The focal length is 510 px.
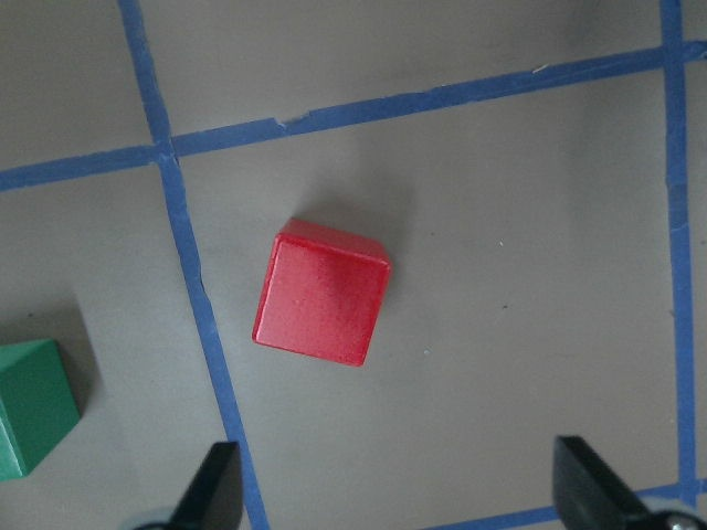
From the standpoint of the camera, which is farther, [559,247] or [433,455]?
[433,455]

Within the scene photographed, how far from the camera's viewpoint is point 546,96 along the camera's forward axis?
240 mm

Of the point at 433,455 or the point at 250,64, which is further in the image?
the point at 433,455

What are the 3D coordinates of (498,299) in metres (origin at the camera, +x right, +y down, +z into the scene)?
(0.073, 0.018, 0.262)

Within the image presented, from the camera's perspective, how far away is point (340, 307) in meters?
0.211

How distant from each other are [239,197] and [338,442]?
0.461ft

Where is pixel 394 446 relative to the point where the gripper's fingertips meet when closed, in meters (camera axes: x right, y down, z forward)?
(0.009, 0.041, 0.119)

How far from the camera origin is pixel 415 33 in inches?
9.16

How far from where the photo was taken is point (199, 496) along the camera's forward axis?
0.380 ft

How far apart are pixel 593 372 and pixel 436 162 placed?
0.140 m

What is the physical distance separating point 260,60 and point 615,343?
22.7 cm

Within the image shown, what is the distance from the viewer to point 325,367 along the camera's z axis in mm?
269

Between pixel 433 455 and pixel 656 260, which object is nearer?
pixel 656 260

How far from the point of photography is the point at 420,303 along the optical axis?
261 millimetres

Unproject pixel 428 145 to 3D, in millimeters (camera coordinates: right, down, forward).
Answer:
(34, -57, 244)

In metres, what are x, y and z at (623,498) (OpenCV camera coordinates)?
(0.058, 0.051, 0.111)

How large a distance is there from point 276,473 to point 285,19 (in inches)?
9.08

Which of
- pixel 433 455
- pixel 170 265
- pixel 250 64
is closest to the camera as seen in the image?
pixel 250 64

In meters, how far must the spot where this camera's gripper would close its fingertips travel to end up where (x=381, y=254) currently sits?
0.087

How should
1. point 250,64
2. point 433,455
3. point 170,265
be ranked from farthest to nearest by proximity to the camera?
point 433,455 > point 170,265 > point 250,64

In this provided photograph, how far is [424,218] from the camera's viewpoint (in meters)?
0.252

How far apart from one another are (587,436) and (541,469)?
31mm

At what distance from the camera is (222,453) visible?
0.448 ft

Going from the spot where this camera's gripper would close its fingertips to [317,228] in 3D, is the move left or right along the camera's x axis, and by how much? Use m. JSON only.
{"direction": "left", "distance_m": 0.030}

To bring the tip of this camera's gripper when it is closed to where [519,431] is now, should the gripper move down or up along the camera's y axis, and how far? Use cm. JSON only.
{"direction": "down", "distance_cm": 3.3}

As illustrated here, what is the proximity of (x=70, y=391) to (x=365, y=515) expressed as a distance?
17.2cm

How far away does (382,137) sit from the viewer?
0.242 m
